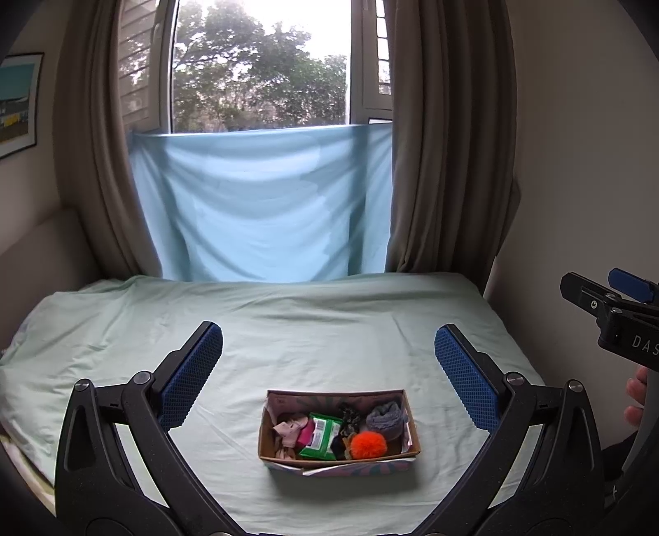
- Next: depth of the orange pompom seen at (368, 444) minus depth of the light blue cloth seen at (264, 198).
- approx. -68 cm
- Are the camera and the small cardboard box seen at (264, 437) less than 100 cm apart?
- yes
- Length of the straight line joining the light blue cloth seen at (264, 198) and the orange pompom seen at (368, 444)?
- approx. 99 cm
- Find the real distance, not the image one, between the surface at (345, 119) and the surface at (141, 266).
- approx. 120 cm
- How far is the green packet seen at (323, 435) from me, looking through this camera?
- approx. 43 cm
